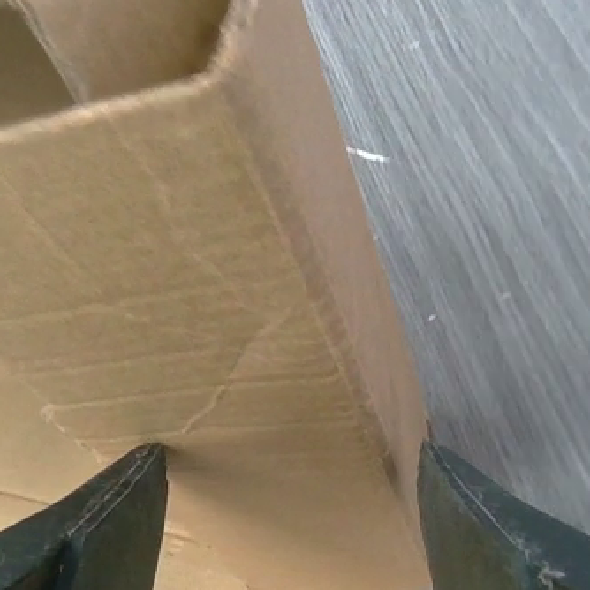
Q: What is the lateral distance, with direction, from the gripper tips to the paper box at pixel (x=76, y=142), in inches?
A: 0.9 inches to the left
